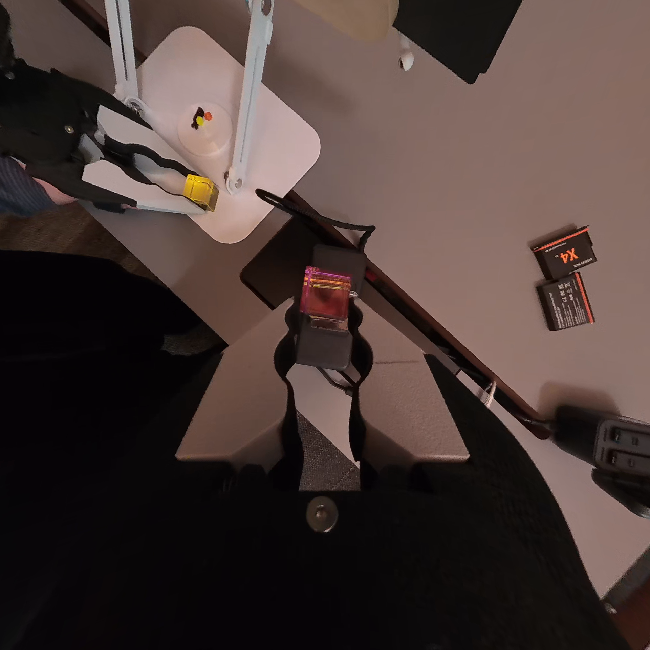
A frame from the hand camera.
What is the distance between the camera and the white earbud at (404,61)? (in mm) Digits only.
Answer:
181
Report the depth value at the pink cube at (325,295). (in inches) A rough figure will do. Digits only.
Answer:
6
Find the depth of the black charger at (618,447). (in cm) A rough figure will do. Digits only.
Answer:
25
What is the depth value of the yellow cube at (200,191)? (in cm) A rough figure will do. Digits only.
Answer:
29
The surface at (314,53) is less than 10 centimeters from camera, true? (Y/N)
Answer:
N
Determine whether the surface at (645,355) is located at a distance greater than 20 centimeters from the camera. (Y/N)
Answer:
Y
